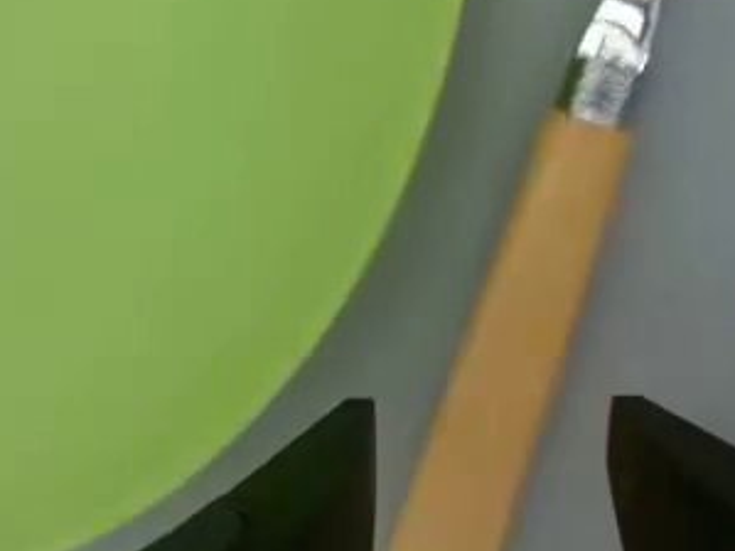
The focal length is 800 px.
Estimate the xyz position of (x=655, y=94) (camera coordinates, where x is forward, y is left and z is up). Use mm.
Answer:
(123, -45, 28)

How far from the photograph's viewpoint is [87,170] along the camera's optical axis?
145 millimetres

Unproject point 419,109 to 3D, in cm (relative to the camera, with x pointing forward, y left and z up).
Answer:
(11.4, -0.7, 2.4)

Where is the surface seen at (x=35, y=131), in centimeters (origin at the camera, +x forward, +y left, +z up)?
(14.6, 5.9, 2.6)

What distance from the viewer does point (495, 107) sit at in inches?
5.10

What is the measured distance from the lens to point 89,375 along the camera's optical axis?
5.65 inches

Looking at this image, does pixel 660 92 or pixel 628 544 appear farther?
pixel 660 92

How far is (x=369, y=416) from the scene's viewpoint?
0.326ft

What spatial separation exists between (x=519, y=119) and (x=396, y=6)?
0.028m

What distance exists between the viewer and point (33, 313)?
15.0cm

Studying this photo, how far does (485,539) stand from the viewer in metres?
0.135

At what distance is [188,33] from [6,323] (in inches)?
2.51

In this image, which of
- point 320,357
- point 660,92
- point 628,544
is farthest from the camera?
point 320,357

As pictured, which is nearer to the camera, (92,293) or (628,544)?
(628,544)

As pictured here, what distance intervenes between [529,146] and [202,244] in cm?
5.7

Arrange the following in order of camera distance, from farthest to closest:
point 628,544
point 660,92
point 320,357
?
1. point 320,357
2. point 660,92
3. point 628,544

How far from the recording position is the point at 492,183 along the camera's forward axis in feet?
0.432

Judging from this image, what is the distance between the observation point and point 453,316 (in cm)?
13.7

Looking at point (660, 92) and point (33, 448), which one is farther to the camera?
point (33, 448)

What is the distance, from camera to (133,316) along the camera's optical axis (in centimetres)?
14.2

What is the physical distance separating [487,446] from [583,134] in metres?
0.053

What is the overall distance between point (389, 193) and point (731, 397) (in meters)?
0.066
